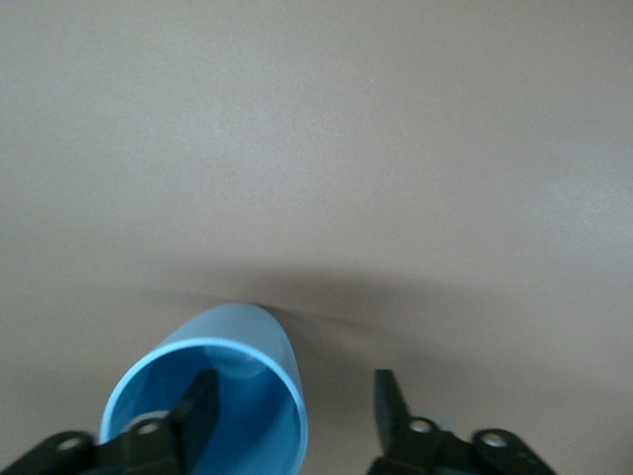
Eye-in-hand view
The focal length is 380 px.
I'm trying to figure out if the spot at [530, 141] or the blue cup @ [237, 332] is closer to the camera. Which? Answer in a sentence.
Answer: Between the spot at [530, 141] and the blue cup @ [237, 332], the lens is nearest to the blue cup @ [237, 332].
